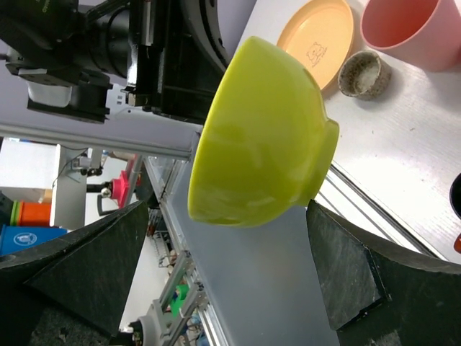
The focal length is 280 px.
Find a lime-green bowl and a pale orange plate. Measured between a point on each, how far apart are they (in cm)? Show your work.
Lime-green bowl: at (268, 142), depth ≈ 12.2 cm
Pale orange plate: at (318, 35), depth ≈ 55.3 cm
Gap across the image ≈ 29.4 cm
Depth gap = 55.3 - 12.2 = 43.1 cm
Distance = sqrt(gap across the image^2 + depth gap^2) = sqrt(29.4^2 + 43.1^2) = 52.2 cm
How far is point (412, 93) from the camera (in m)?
0.40
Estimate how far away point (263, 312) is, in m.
0.61
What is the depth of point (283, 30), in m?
0.60
